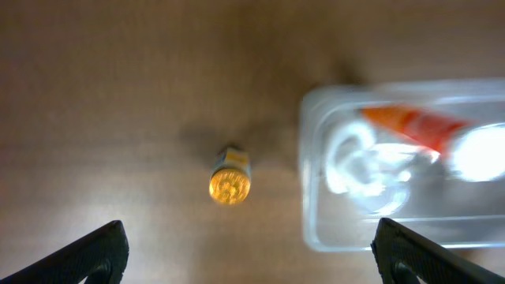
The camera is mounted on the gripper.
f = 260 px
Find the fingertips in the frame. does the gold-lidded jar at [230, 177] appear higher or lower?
The gold-lidded jar at [230, 177] is higher in the frame.
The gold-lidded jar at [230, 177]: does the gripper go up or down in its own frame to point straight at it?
It's down.
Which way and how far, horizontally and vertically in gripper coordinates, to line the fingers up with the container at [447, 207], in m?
It's 0.244 metres right and 0.142 metres down in the gripper's frame.
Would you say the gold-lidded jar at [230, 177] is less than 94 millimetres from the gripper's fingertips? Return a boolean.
false
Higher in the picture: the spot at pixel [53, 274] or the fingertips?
In the picture, the fingertips appear higher than the spot at pixel [53, 274].
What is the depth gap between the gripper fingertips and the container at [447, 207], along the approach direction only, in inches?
Roughly 7.1 inches.
